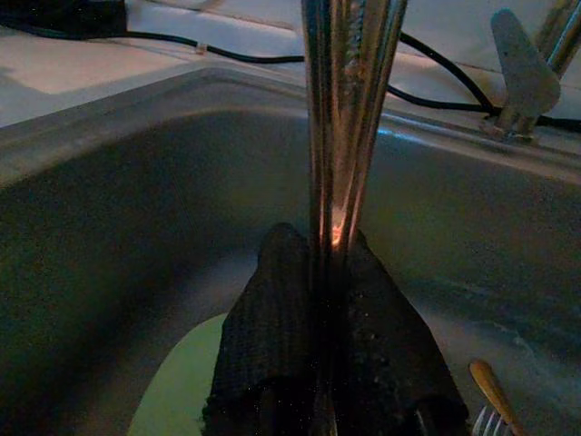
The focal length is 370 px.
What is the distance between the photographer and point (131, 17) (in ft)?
1.241

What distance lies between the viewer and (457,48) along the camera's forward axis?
0.996 feet

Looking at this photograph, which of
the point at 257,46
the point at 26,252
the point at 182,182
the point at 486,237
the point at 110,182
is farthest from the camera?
the point at 257,46

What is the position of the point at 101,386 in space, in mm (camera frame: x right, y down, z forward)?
(-112, 105, 216)

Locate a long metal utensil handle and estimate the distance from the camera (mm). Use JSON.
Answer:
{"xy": [345, 109], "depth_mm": 68}

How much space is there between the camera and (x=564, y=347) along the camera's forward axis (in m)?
0.296

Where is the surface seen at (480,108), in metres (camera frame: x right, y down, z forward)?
(0.163, -0.087, 0.307)

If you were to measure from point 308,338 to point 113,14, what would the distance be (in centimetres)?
42.1

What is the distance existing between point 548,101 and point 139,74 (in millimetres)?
300

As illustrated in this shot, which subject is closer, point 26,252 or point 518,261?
point 26,252

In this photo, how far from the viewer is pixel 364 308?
65 mm

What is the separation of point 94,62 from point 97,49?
1.61 inches

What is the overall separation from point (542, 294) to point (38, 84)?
15.96 inches

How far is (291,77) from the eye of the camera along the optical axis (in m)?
0.339

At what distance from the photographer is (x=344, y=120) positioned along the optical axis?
68 millimetres

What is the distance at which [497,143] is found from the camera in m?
0.271

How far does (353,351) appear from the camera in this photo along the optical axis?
62mm

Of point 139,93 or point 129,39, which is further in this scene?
point 129,39
